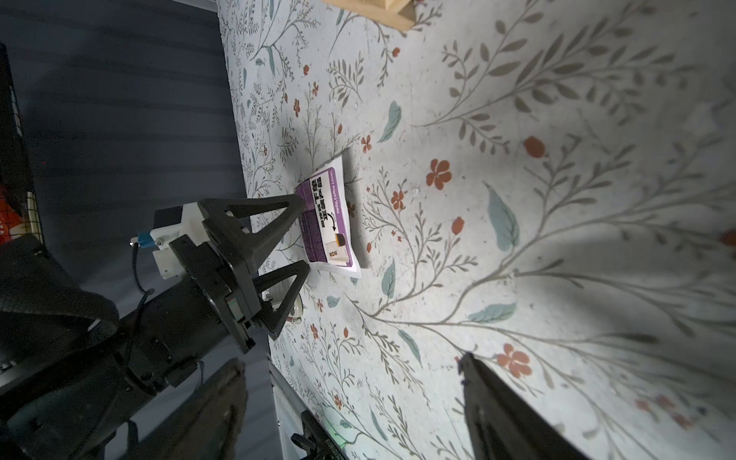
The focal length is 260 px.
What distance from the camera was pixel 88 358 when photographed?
0.16 m

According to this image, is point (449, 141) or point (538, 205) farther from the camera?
point (449, 141)

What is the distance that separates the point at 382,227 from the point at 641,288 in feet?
0.44

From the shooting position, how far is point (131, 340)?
17.1 centimetres

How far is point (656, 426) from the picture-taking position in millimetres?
88

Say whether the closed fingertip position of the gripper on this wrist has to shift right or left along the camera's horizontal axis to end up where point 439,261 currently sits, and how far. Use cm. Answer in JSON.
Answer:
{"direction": "right", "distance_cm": 4.8}

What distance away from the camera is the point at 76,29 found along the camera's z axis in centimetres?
42.2

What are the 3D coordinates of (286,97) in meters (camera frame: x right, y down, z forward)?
(-0.083, -0.142, 0.306)

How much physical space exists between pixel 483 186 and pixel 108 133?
0.59 metres

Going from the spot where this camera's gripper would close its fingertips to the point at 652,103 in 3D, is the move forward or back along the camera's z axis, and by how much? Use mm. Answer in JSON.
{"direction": "back", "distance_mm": 17}

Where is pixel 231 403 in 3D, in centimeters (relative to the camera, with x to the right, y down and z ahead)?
(-4.1, 5.4, 8.4)

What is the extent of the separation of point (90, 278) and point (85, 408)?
373mm

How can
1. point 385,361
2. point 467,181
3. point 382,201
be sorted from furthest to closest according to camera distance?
1. point 385,361
2. point 382,201
3. point 467,181

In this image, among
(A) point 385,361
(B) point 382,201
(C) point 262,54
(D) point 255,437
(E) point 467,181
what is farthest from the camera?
(D) point 255,437

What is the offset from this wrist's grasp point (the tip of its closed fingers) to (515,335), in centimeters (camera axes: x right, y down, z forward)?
(7.5, -0.2, 2.7)

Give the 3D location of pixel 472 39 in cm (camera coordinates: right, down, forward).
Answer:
(5.4, -8.2, 12.1)

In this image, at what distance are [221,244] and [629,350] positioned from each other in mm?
211

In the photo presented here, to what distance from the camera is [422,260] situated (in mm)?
165

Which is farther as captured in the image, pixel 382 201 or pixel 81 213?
pixel 81 213

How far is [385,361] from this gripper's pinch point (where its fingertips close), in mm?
129

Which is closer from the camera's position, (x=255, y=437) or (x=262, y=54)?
(x=262, y=54)

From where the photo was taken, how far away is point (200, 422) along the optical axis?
6.8 centimetres

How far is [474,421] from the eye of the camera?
8.6cm

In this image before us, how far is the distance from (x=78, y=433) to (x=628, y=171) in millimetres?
303

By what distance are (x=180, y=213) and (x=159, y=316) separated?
0.332ft

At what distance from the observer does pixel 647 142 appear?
0.263ft

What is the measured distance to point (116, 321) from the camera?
0.570 feet
